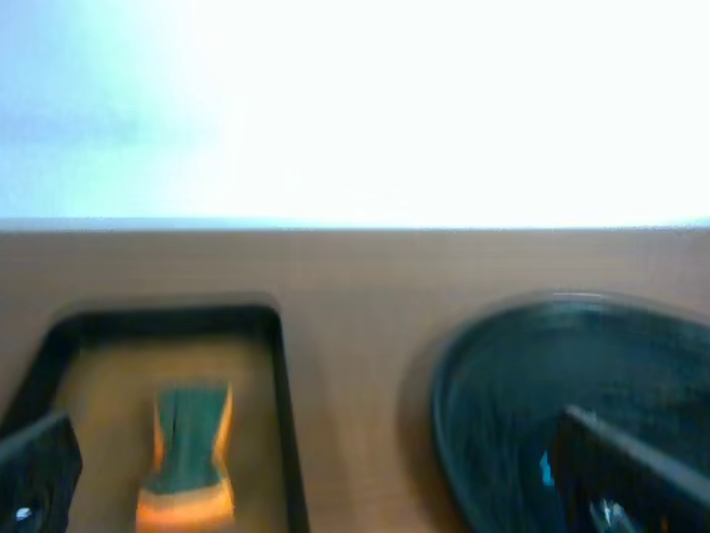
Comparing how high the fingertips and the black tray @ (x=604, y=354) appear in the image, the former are lower.
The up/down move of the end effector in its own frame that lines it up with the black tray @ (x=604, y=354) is 193 mm down.
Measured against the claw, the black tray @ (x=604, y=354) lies right.
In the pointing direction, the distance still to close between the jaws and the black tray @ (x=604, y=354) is 290 mm.
